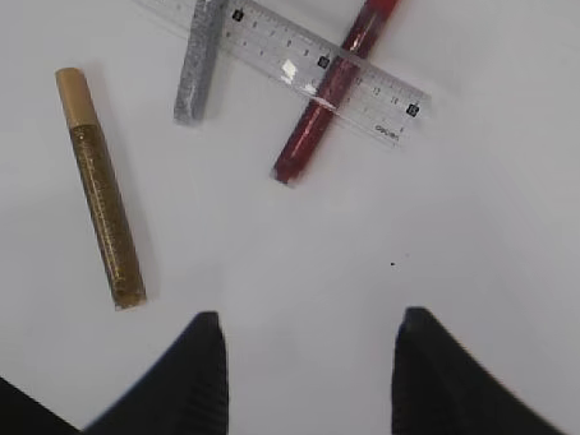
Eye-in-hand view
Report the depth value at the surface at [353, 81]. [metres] Approximately 0.304 m.
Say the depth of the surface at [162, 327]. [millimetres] Approximately 336 mm.
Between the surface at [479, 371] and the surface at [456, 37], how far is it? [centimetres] Approximately 24.8 cm.
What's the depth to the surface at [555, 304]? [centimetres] Approximately 29.9 cm.
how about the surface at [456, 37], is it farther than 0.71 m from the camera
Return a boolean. False
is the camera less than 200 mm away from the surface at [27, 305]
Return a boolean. False
